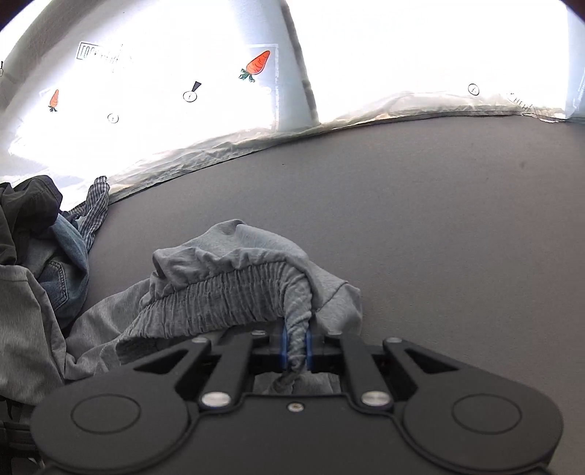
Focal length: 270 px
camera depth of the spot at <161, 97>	39.8 cm
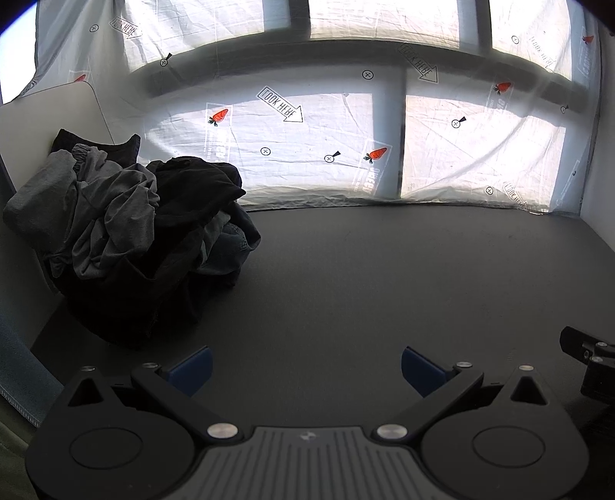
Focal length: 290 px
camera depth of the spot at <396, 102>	65.6 cm
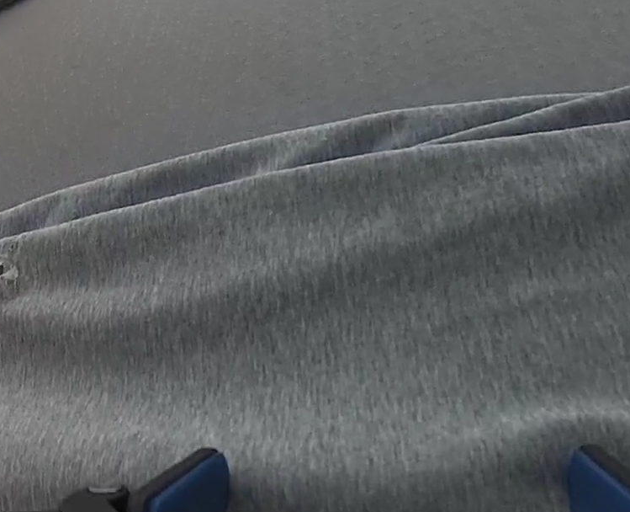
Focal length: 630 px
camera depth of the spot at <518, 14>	28.6 cm
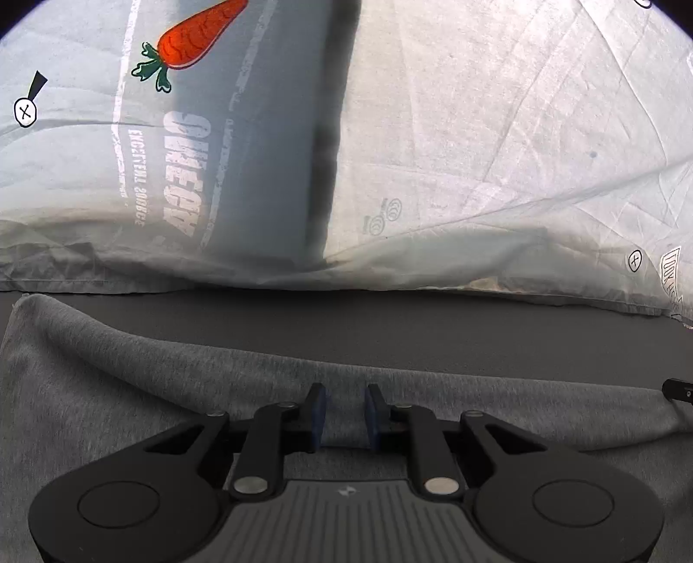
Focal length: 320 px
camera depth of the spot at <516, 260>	24.2 cm
